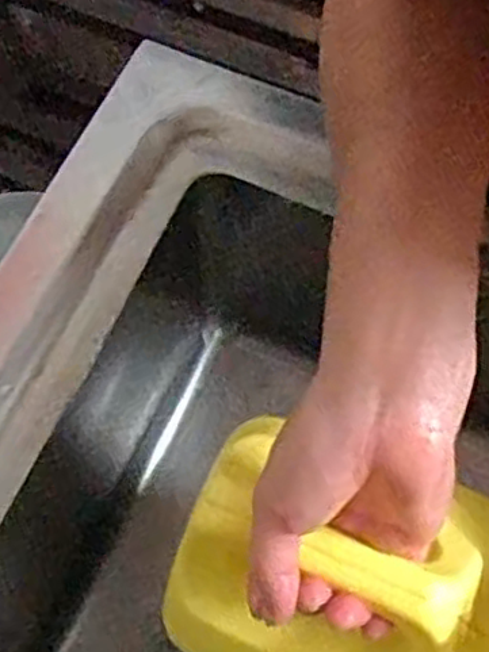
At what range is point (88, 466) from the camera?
72.4 cm

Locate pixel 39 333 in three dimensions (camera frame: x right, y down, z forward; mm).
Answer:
(-120, 4, 495)

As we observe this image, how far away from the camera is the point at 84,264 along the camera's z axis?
51.1cm

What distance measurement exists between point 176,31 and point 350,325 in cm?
100.1

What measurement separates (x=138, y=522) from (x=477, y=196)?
1.589 ft

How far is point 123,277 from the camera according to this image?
1.671 ft

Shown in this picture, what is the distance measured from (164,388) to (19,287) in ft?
0.871

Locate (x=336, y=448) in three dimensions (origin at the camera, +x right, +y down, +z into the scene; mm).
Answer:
(34, 45, 328)

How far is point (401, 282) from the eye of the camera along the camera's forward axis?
33.2 cm

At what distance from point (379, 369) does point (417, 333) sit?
21mm

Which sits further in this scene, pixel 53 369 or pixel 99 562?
pixel 99 562

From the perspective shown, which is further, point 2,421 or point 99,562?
point 99,562

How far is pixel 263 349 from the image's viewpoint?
790 mm

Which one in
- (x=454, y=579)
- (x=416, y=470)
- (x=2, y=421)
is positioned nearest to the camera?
(x=416, y=470)

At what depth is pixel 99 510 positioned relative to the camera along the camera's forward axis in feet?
2.390

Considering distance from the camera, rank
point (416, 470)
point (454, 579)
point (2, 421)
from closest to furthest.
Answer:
point (416, 470) → point (454, 579) → point (2, 421)

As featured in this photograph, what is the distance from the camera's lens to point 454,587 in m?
0.383

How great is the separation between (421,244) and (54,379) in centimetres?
24.0

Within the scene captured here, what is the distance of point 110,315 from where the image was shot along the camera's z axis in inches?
19.74

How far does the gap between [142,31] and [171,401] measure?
70.7 cm

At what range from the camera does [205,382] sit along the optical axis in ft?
2.529

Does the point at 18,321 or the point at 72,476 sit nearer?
the point at 18,321

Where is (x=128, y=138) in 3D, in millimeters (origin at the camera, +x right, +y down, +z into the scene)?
(-75, -121, 534)
